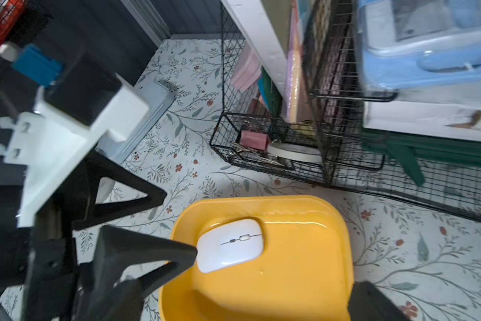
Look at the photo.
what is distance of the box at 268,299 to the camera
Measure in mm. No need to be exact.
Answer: 345 mm.
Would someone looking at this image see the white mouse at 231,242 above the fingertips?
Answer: Yes.
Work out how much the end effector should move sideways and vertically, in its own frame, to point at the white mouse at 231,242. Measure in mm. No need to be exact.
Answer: Left 28 mm / down 192 mm.
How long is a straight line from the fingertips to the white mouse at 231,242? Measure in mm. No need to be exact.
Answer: 289 mm.
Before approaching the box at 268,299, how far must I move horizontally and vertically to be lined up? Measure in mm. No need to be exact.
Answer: Right 24 mm / down 236 mm.
